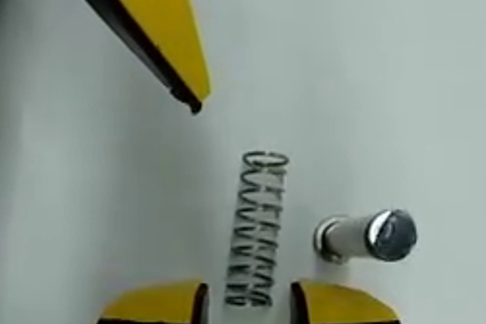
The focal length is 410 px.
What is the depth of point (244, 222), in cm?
13.7
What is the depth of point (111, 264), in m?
0.134
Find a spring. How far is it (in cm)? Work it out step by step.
Position in the image: (258, 226)
Edge pixels: (247, 307), (265, 152)
Span in pixels = sqrt((265 - 247)**2 + (307 - 152)**2) = 156 px
Real span ~ 5.5 cm
Distance from the camera = focal length * real span / span in pixels = 410 * 5.5 / 156 = 14.5 cm
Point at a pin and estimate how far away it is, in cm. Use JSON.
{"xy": [368, 235], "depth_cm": 8.3}
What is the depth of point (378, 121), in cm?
14.9
